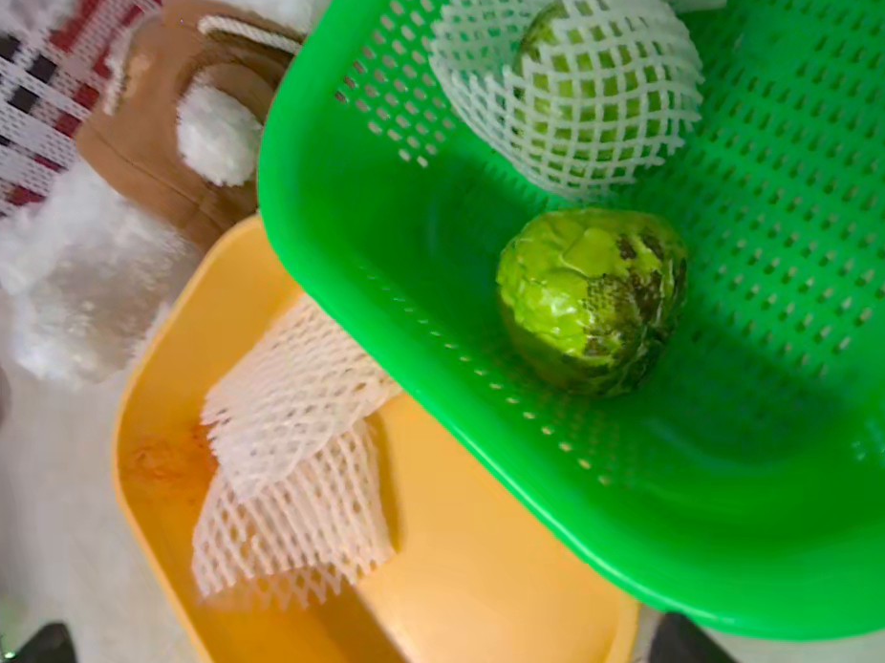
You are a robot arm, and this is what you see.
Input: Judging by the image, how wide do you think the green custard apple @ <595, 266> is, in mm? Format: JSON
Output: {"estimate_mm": 61}
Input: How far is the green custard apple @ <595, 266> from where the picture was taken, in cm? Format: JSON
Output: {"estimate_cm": 21.9}
